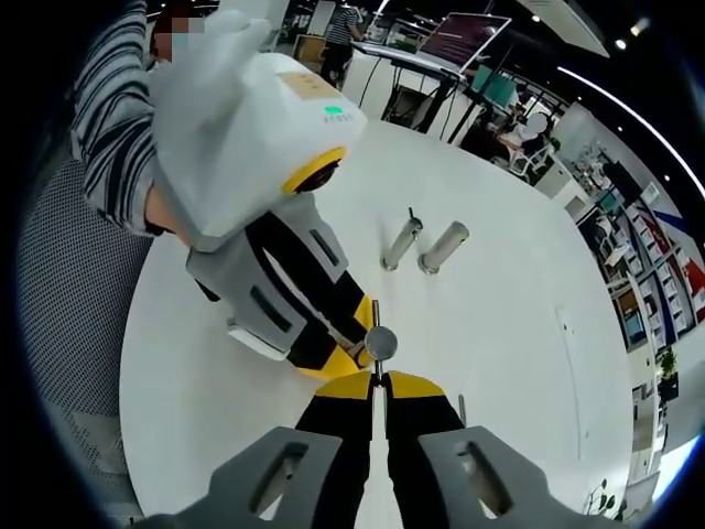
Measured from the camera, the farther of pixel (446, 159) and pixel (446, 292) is pixel (446, 159).
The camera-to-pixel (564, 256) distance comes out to 44.0 centimeters.
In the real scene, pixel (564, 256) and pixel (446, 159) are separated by 39.3 centimeters, point to point.
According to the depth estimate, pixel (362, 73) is 135.9 centimeters from the camera.
